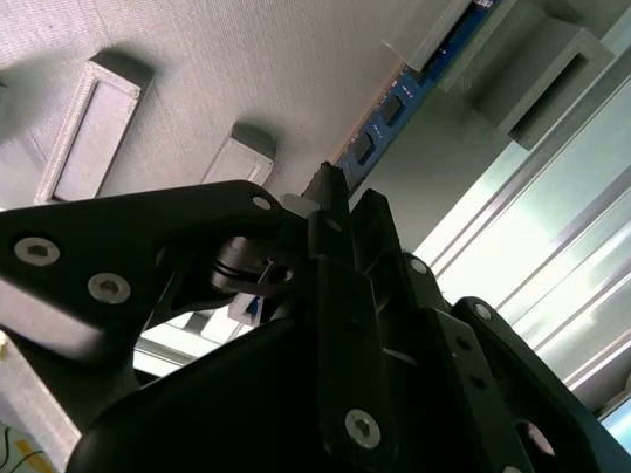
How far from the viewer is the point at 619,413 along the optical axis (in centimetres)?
23.1

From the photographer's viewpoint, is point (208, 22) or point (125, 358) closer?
point (125, 358)

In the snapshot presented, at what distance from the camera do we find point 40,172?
165 millimetres

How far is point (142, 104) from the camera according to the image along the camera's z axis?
6.06 inches

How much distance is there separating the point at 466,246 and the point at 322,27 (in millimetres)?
111

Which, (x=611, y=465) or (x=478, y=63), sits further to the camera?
(x=478, y=63)

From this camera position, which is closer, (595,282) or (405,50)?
(405,50)

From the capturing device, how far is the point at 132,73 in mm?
145

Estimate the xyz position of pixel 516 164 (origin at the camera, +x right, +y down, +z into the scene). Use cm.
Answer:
(7.9, -2.8, 18.3)

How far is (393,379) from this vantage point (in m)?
0.08

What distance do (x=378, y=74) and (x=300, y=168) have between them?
0.04 metres

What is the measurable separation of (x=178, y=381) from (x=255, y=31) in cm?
11.5

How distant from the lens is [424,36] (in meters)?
0.13

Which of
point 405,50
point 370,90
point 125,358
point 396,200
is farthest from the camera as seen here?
point 396,200

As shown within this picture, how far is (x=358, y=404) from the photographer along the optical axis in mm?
68

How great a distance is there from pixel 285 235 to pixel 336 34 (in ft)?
0.23

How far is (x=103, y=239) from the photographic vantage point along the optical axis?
80mm

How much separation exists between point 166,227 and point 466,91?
117mm

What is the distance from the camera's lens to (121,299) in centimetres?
7.2

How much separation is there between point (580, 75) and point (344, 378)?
0.390 feet

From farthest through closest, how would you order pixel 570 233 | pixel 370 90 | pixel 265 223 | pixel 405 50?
pixel 570 233
pixel 370 90
pixel 405 50
pixel 265 223

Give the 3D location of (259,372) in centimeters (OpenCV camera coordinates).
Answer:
(-0.9, 2.2, 7.3)

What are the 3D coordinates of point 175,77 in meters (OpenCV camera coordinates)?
(-0.046, -0.052, 0.150)
